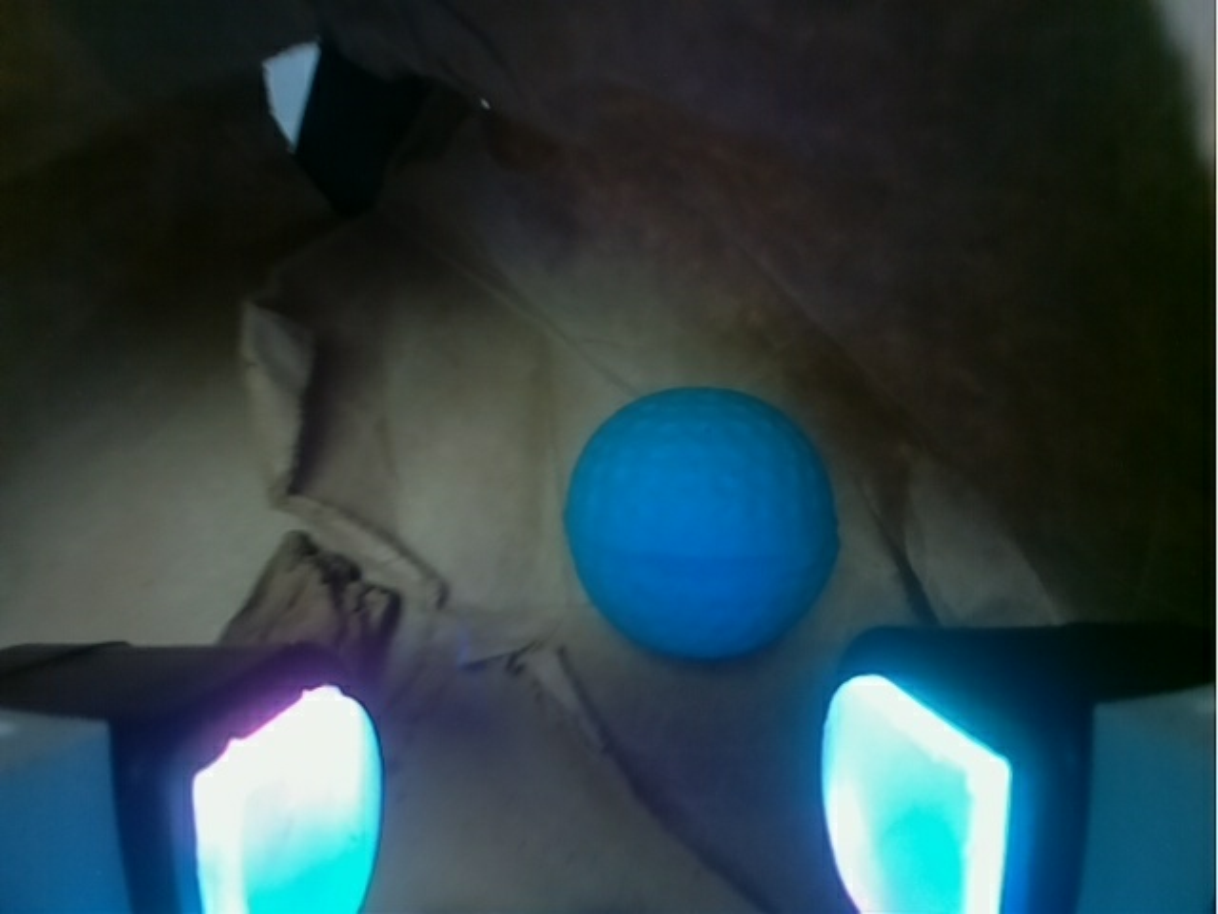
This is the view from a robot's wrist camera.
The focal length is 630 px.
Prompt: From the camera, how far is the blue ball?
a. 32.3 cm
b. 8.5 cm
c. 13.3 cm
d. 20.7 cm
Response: b.

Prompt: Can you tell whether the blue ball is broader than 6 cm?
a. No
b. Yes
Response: a.

